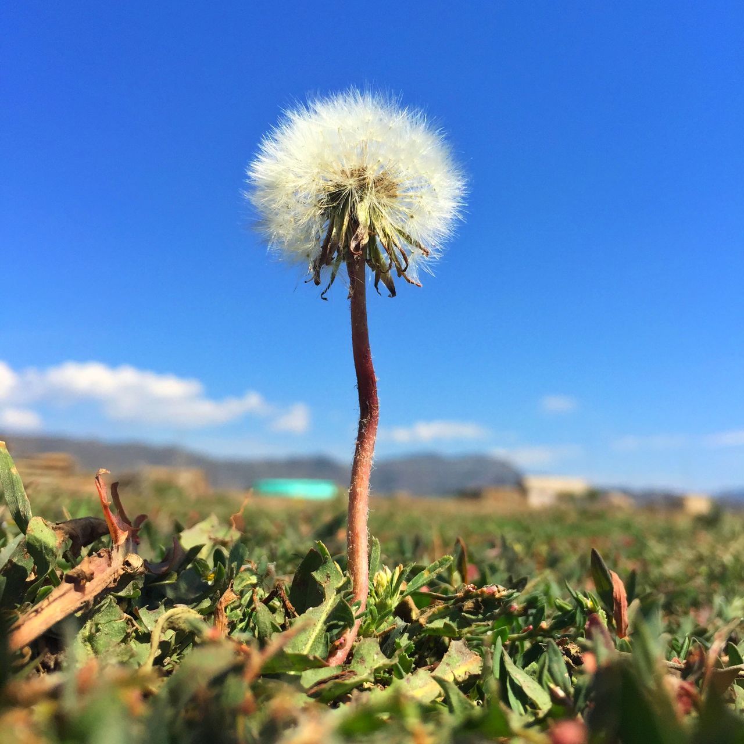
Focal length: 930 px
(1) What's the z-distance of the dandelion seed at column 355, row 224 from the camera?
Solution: Around 17.1 cm.
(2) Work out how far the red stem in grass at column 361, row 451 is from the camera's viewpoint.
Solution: 16.9 cm or so.
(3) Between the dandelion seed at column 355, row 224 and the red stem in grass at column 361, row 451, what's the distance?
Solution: 4.1 cm or so.
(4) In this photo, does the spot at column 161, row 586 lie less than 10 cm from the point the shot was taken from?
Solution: No
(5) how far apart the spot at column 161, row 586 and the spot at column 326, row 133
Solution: 9.0 cm or so.
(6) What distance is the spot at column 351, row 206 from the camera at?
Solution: Estimated at 17.2 cm.
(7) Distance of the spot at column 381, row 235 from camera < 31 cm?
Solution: Yes
